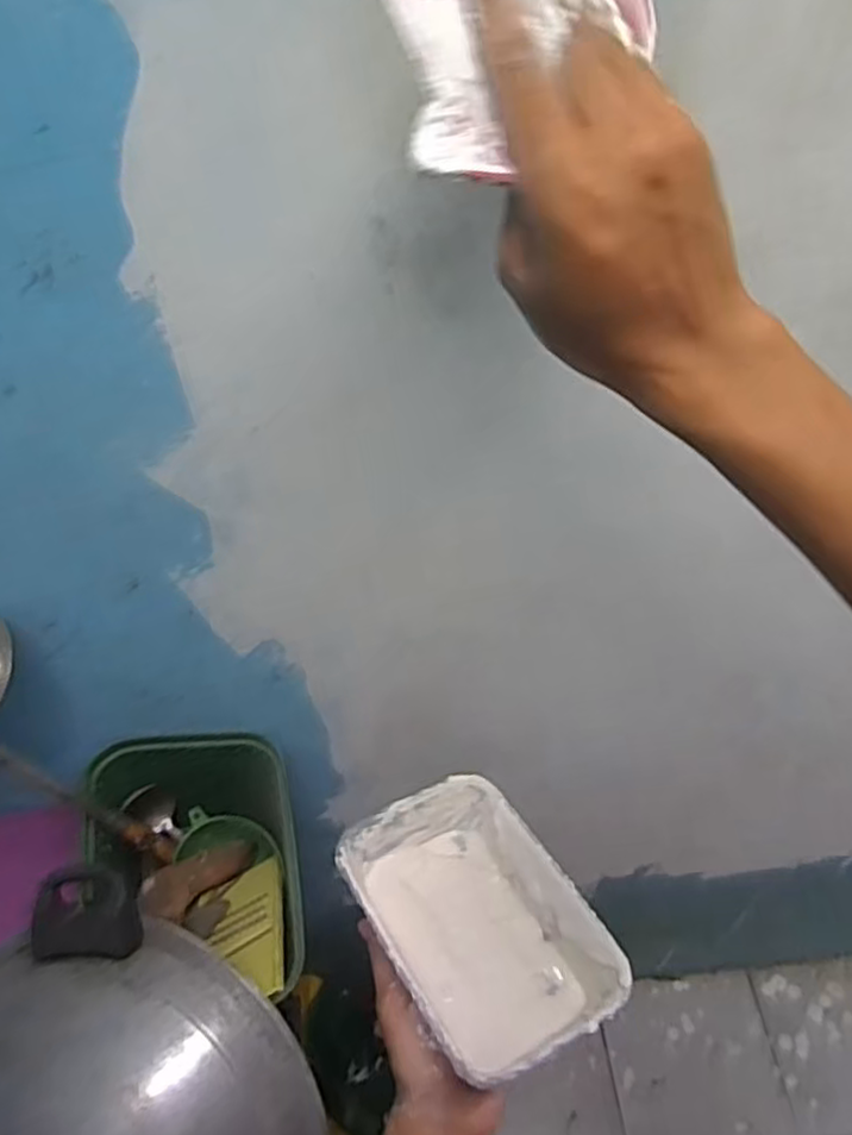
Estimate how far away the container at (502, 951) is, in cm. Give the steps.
Edge pixels: (405, 796), (557, 1050)
Actual size ≈ 18.7 cm
Apparent size = √((557 - 405)² + (1050 - 796)²) = 296 px
Focal length ≈ 800 px
Distance = focal length · actual size / apparent size = 800 · 18.7 / 296 = 50.5 cm
